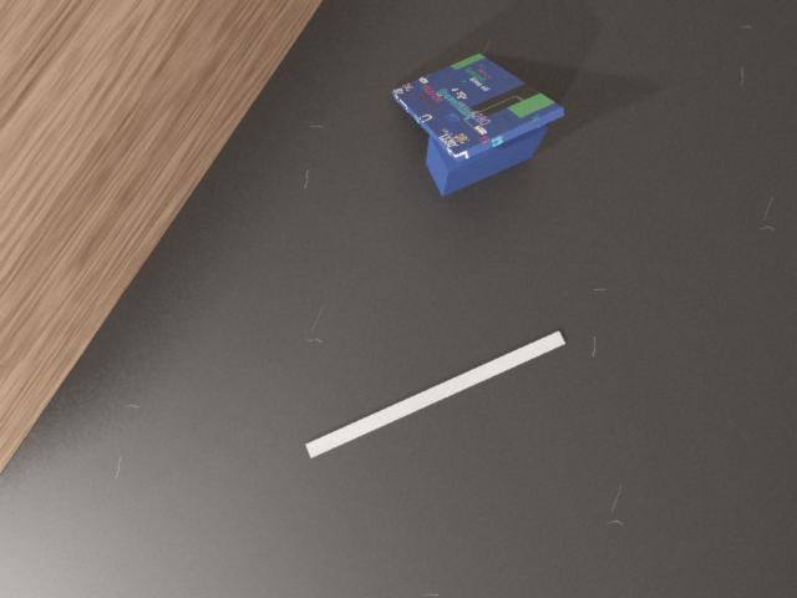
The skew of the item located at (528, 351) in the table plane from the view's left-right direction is 24°.
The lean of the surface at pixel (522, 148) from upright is 0°.
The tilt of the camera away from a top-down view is 9°.
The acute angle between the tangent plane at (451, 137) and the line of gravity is 48°.
